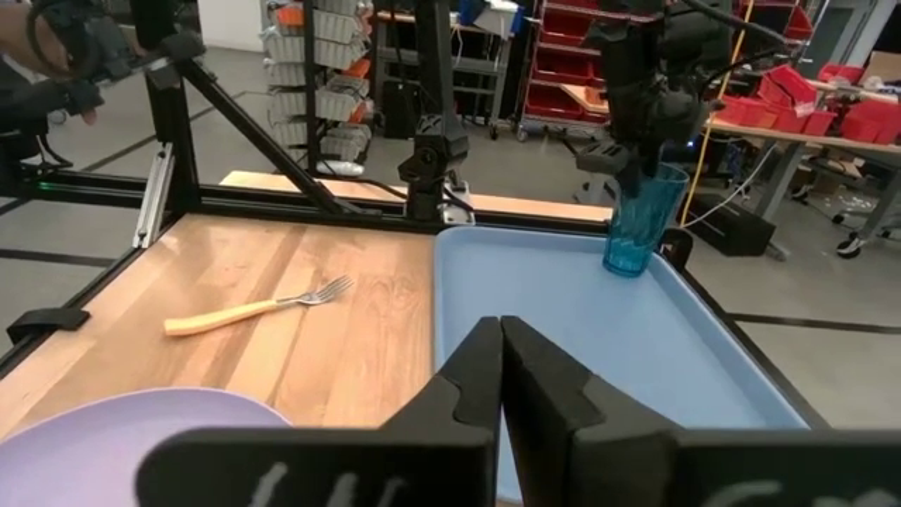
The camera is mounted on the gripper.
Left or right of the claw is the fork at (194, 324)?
left
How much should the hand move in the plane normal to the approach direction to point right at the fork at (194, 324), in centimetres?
left by 26, down by 16
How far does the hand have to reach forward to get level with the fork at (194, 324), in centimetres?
30
